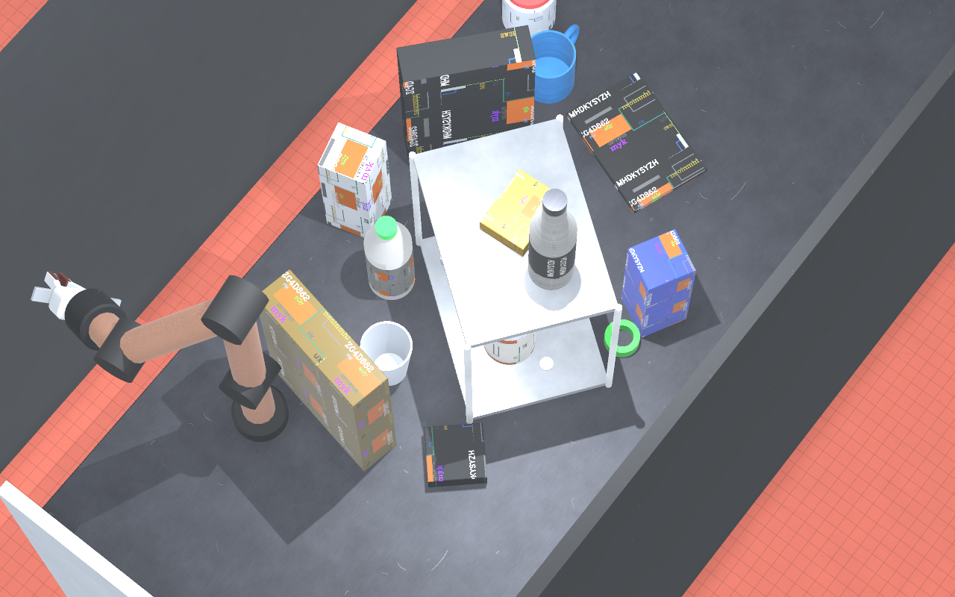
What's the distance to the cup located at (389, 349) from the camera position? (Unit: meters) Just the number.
3.54
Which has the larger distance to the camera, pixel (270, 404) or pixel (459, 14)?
pixel (459, 14)
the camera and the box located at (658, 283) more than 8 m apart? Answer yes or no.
No
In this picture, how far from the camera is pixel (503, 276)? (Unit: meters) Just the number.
3.26
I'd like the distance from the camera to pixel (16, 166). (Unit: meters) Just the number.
3.62
